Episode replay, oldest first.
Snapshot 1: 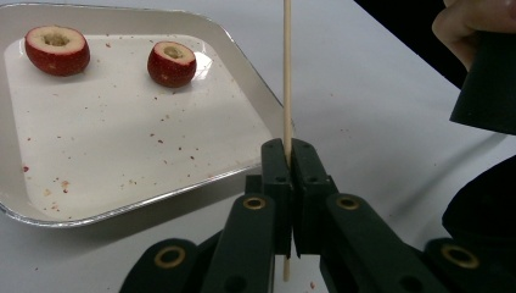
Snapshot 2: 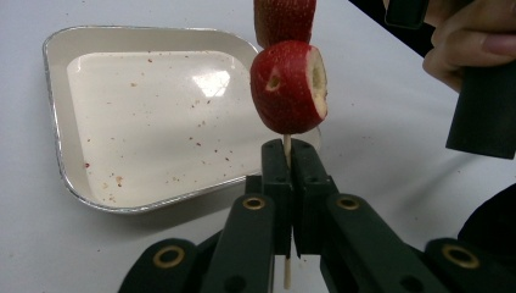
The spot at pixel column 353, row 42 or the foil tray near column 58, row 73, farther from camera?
the spot at pixel column 353, row 42
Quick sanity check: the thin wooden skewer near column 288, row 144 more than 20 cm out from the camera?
no
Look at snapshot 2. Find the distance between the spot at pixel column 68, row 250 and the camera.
11.2 cm
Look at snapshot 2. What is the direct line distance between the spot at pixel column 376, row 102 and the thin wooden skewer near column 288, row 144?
21.8 cm
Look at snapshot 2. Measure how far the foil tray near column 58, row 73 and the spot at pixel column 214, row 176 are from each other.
11.6 cm
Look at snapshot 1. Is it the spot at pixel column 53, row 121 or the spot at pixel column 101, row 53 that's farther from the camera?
the spot at pixel column 101, row 53
